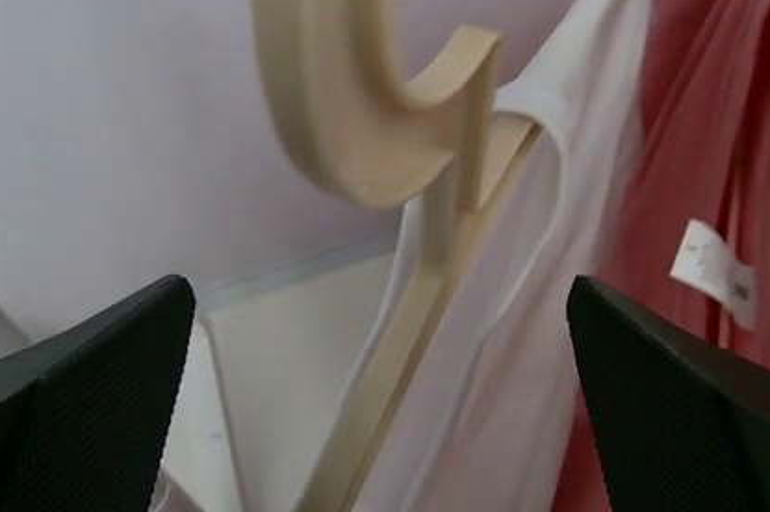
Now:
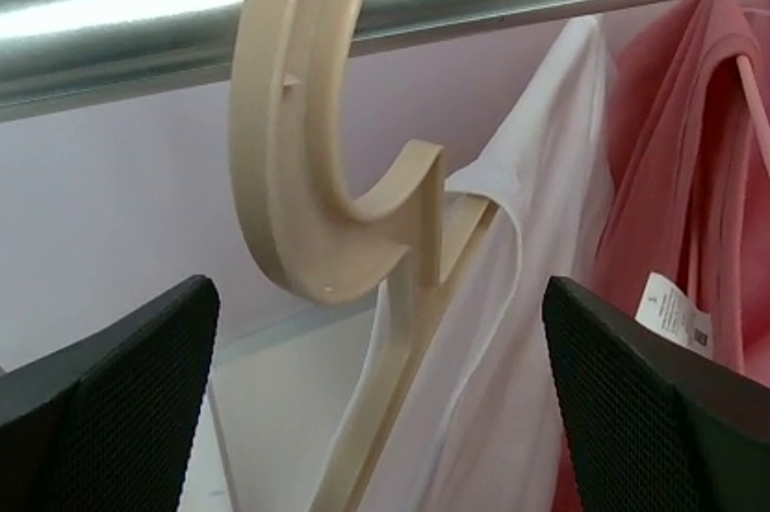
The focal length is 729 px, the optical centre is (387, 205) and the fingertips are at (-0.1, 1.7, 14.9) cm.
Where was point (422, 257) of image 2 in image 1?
[462, 173]
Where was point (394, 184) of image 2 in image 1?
[444, 72]
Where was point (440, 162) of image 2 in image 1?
[496, 52]
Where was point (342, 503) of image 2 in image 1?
[359, 448]
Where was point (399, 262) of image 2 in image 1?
[442, 172]
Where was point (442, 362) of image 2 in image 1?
[471, 299]
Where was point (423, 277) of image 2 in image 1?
[461, 199]
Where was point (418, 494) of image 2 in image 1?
[437, 443]
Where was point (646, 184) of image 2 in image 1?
[684, 129]
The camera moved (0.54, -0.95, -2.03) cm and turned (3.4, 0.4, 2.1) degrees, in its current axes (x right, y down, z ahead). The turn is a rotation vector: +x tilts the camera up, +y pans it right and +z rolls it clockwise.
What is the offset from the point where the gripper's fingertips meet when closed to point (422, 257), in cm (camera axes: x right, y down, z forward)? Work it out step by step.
Same point in image 1: (462, 173)
Lens distortion: small
Corrected for the turn = (462, 173) rotated by (-3.4, -0.4, -2.1) degrees = (456, 214)
Parallax in y = 214 - 257 = -43 px
Pixels from centre = 214 - 205 = 9 px
Depth = (focal length * move down - pixels from centre * move ahead) / parallax = (729 * (-0.95) - 9 * (-2.03)) / (-43) = (-692.55 - (-18.27)) / (-43) = -674.28 / (-43) = 15.7 cm
Right of the camera = (x - centre x) * depth / focal length = (422 - 387) * 15.7 / 729 = 0.8 cm
Down from the camera = (y - centre y) * depth / focal length = (257 - 205) * 15.7 / 729 = 1.1 cm
From the fingertips = (right, down, depth) - fingertips = (0.8, 1.1, 15.7) - (-0.1, 1.7, 14.9) = (0.9, -0.6, 0.8) cm
Between the fingers? maybe
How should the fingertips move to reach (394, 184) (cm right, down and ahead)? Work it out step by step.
Same point in image 1: (444, 72)
Lens distortion: small
Corrected for the turn = (444, 72) rotated by (-3.4, -0.4, -2.1) degrees = (434, 114)
Parallax in y = 114 - 184 = -70 px
Pixels from centre = 114 - 205 = -91 px
Depth = (focal length * move down - pixels from centre * move ahead) / parallax = (729 * (-0.95) - (-91) * (-2.03)) / (-70) = (-692.55 - 184.73) / (-70) = -877.28 / (-70) = 12.5 cm
Right of the camera = (x - centre x) * depth / focal length = (394 - 387) * 12.5 / 729 = 0.1 cm
Down from the camera = (y - centre y) * depth / focal length = (184 - 205) * 12.5 / 729 = -0.4 cm
From the fingertips = (right, down, depth) - fingertips = (0.1, -0.4, 12.5) - (-0.1, 1.7, 14.9) = (0.2, -2.1, -2.4) cm
Between the fingers? no
